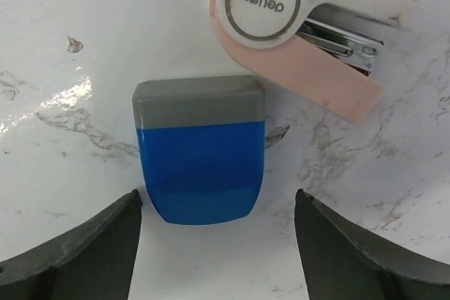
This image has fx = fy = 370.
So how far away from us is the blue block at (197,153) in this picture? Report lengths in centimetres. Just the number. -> 12.3
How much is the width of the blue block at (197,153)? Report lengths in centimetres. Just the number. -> 4.2
